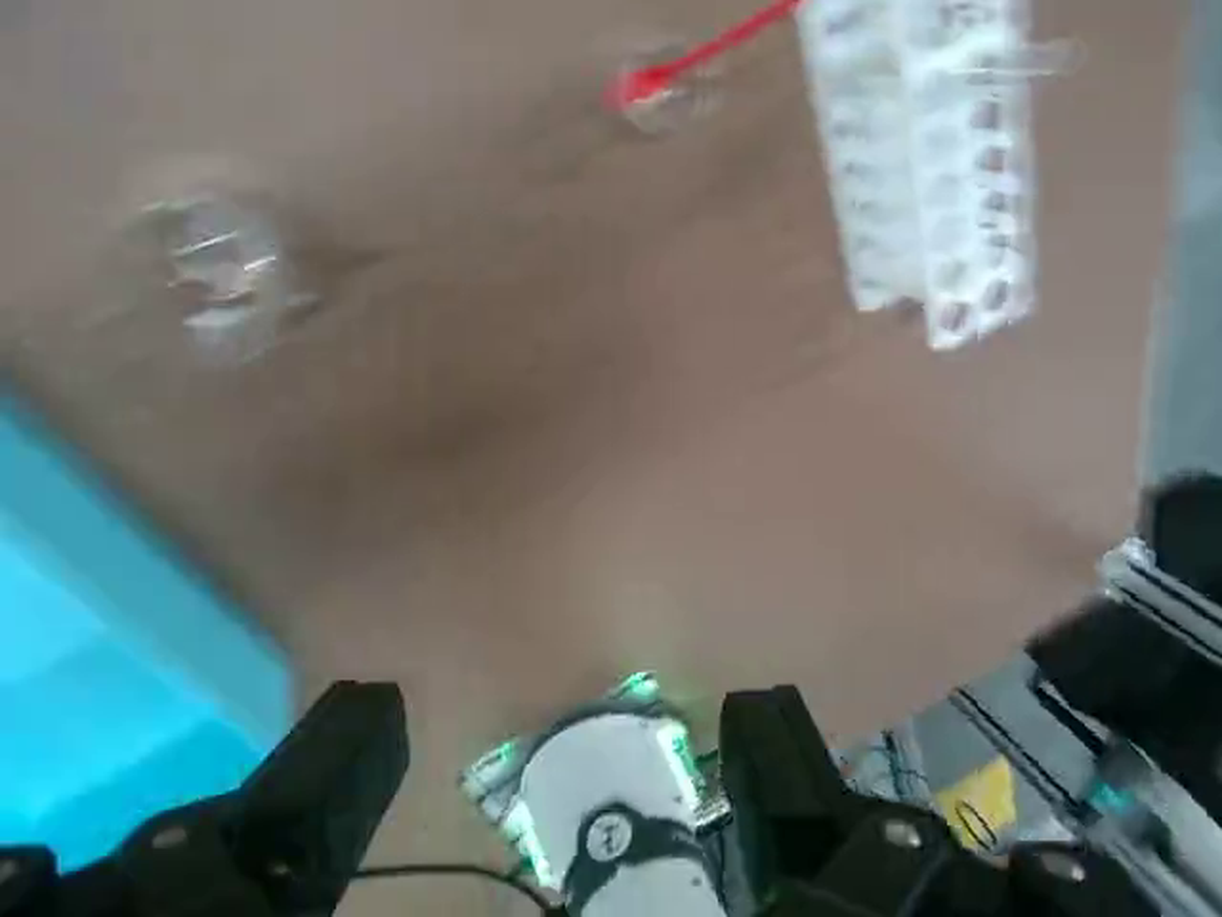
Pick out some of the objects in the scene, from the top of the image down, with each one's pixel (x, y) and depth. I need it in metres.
red stick: [644, 83]; 0.446 m
blue plastic bin: [130, 688]; 0.523 m

